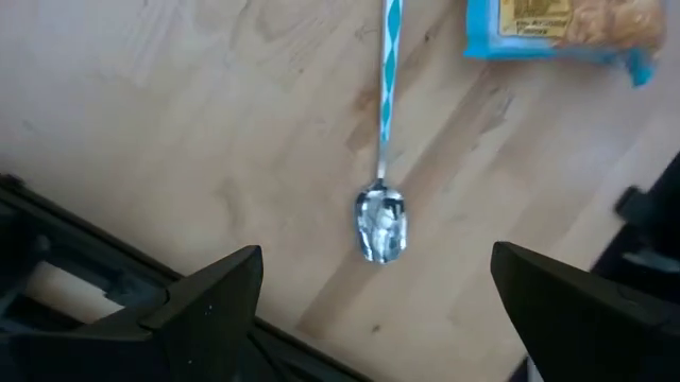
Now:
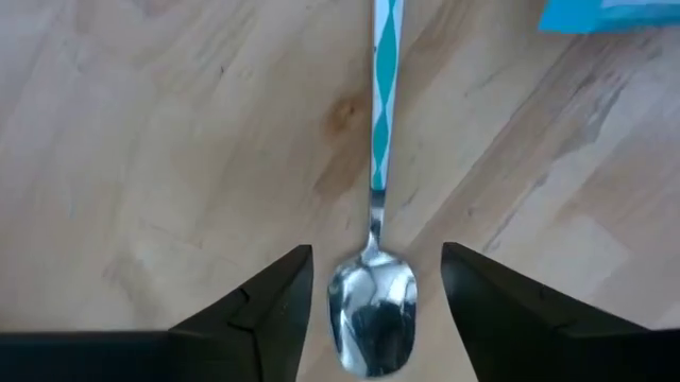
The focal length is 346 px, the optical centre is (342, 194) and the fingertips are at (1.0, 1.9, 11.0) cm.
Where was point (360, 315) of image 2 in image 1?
[372, 226]
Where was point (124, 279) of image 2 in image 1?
[228, 195]
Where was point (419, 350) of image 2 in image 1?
[406, 249]
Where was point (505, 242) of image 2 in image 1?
[456, 185]
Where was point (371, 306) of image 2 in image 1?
[378, 220]
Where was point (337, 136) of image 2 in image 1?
[359, 113]
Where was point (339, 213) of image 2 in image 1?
[360, 160]
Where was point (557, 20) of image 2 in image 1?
[472, 52]
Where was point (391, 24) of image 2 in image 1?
[392, 52]
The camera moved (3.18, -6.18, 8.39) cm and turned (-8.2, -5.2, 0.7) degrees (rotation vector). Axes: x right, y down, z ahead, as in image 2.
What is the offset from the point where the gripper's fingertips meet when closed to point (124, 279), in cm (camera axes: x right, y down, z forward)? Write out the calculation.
Match in image 1: (228, 195)
Lens distortion: small
With the camera's turn undone = (228, 195) rotated by (8.2, 5.2, -0.7) degrees = (261, 147)
Disparity in x = 261 - 124 = 137 px
Pixels from centre = 261 - 342 = -81 px
Depth = (focal length * move right - pixels from centre * move ahead) / disparity = (346 * 3.18 - (-81) * 8.39) / 137 = (1100.28 - (-679.59)) / 137 = 1779.87 / 137 = 13.0 cm
Right of the camera = (x - centre x) * depth / focal length = (124 - 342) * 13.0 / 346 = -8.2 cm
Down from the camera = (y - centre y) * depth / focal length = (279 - 194) * 13.0 / 346 = 3.2 cm
From the fingertips = (right, down, depth) - fingertips = (-8.2, 3.2, 13.0) - (1.0, 1.9, 11.0) = (-9.2, 1.3, 2.0) cm
Between the fingers? no
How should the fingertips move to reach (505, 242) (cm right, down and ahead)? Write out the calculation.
Match in image 1: (456, 185)
Lens distortion: small
With the camera's turn undone = (456, 185) rotated by (8.2, 5.2, -0.7) degrees = (494, 132)
Disparity in y = 132 - 242 = -110 px
Pixels from centre = 132 - 194 = -62 px
Depth = (focal length * move down - pixels from centre * move ahead) / disparity = (346 * (-6.18) - (-62) * 8.39) / (-110) = (-2138.28 - (-520.18)) / (-110) = -1618.1 / (-110) = 14.7 cm
Right of the camera = (x - centre x) * depth / focal length = (505 - 342) * 14.7 / 346 = 6.9 cm
Down from the camera = (y - centre y) * depth / focal length = (242 - 194) * 14.7 / 346 = 2.0 cm
From the fingertips = (right, down, depth) - fingertips = (6.9, 2.0, 14.7) - (1.0, 1.9, 11.0) = (5.9, 0.1, 3.7) cm
Between the fingers? no
